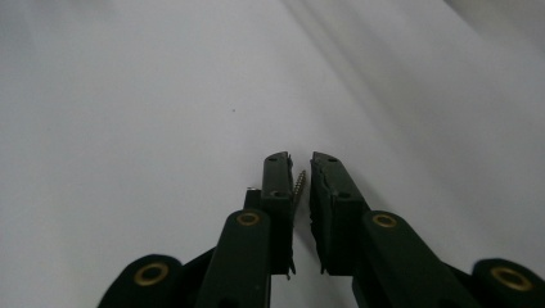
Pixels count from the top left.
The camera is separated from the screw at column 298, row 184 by 99 mm.
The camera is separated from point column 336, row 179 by 82 mm.
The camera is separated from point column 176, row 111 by 136 mm.
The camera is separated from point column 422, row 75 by 124 mm.
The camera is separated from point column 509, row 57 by 121 mm.
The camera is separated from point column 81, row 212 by 129 mm.
